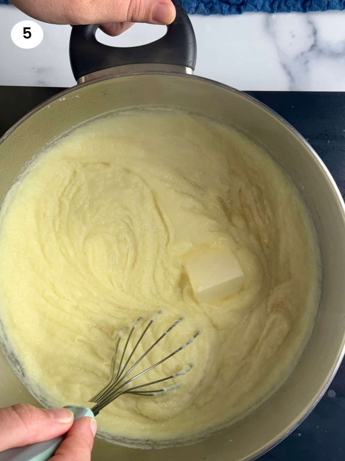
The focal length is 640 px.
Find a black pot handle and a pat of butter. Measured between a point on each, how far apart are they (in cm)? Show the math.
Black pot handle: pixel (142, 54), depth ~ 46.9 cm
Pat of butter: pixel (214, 275), depth ~ 51.3 cm
Gap in the image plane ~ 17.4 cm
Depth gap = 51.3 - 46.9 = 4.4 cm
Distance = sqrt(gap in the image plane**2 + depth gap**2) = sqrt(17.4**2 + 4.4**2) = 17.9 cm
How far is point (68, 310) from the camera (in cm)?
52.9
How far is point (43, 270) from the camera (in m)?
0.53
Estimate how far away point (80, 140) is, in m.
0.54
